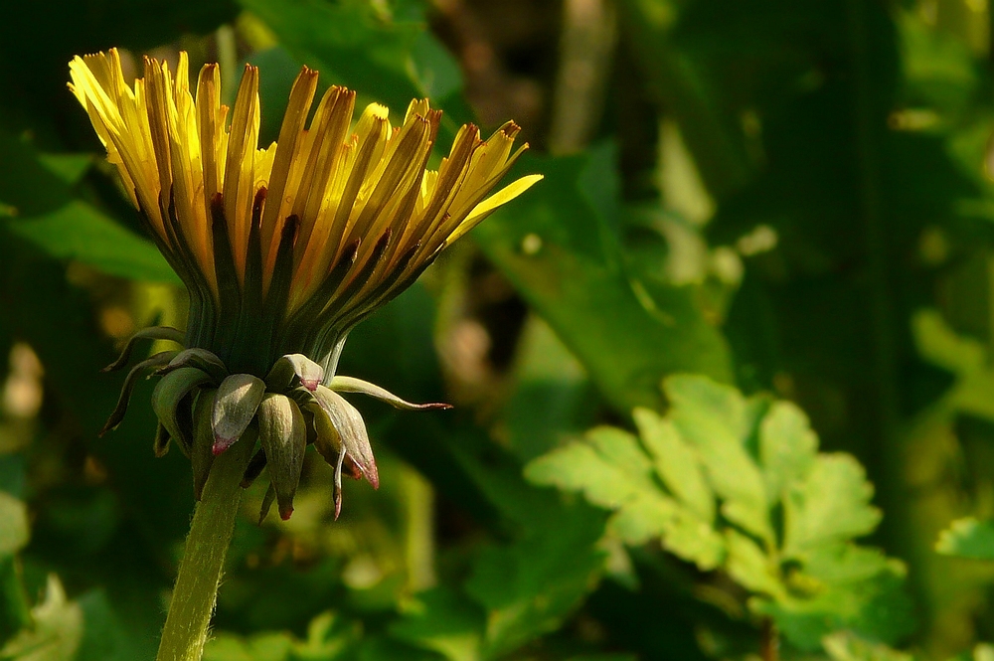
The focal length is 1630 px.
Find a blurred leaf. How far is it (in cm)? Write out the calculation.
Position in the image: (749, 498)
Opposite edges: (594, 429), (908, 605)
Span in pixels = sqrt((908 - 594)^2 + (605 - 429)^2) = 360 px
Actual span ≈ 3.4 cm
Distance = focal length * actual span / span in pixels = 1630 * 3.4 / 360 = 15.4 cm
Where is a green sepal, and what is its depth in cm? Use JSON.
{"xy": [282, 446], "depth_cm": 10.8}
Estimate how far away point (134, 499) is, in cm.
16.9
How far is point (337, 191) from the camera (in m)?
0.11
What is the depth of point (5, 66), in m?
0.17
